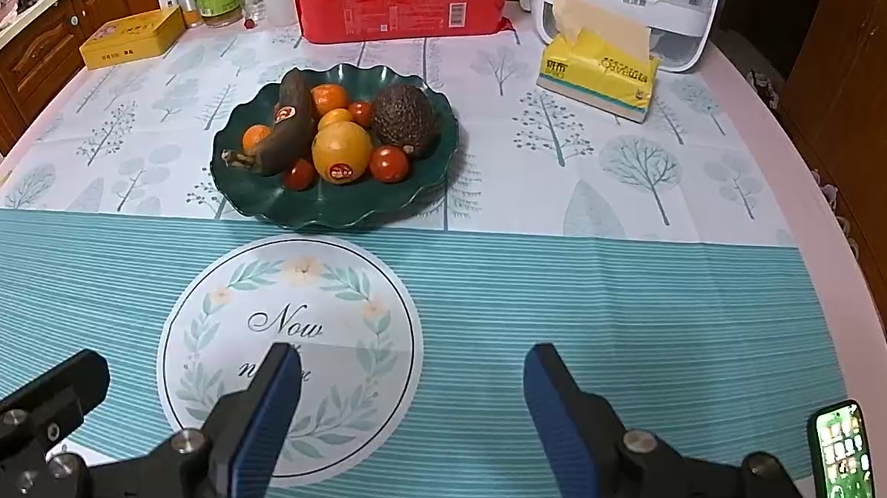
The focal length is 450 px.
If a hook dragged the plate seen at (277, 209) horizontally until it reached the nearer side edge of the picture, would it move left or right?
Left
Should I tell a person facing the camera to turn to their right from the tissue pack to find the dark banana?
Yes
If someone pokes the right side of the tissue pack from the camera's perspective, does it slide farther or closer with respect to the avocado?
Closer
